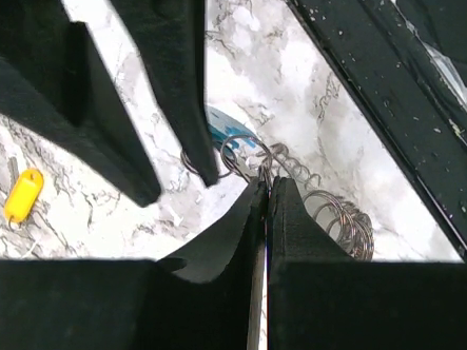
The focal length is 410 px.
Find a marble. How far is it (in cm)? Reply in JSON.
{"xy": [286, 95], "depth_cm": 34.0}
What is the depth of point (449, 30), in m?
0.326
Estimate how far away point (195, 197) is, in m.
0.343
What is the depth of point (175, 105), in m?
0.117
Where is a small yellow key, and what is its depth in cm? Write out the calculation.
Pixel: (28, 185)
Edges: (10, 222), (36, 170)
Apparent size = sqrt((36 - 10)^2 + (222 - 170)^2) = 58 px
Real size: about 4.9 cm
Distance from the camera = focal length * real size / apparent size = 410 * 4.9 / 58 = 34.6 cm
